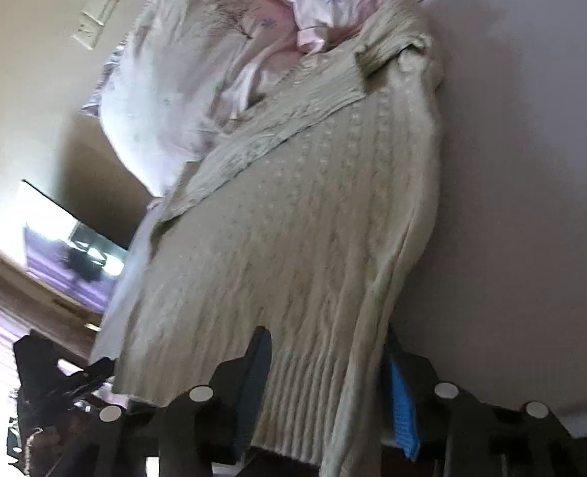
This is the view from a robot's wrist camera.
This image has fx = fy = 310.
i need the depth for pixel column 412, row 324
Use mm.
Roughly 121 mm from the viewpoint.
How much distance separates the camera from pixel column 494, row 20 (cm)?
I'd say 18.5 cm.
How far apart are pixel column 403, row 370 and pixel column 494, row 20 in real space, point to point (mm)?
I'd say 293 mm.
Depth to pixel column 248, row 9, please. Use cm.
About 39.0 cm from the camera.
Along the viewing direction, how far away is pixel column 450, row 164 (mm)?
Roughly 149 mm from the viewpoint.
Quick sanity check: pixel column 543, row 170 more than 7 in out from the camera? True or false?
False.
